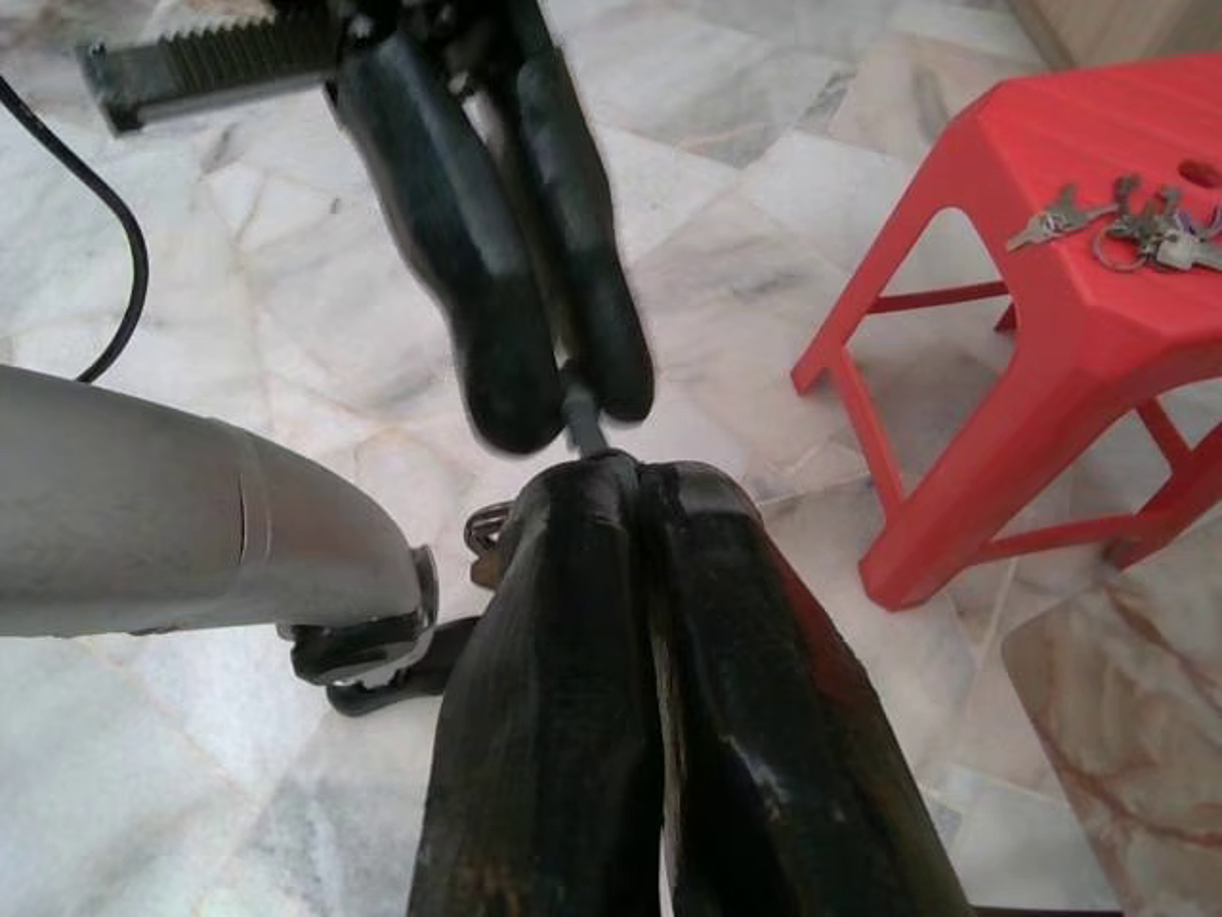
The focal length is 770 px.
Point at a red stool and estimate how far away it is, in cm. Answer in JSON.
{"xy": [1110, 339], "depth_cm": 51.6}
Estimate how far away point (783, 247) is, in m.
1.089
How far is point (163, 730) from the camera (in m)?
0.789
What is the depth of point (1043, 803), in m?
0.766
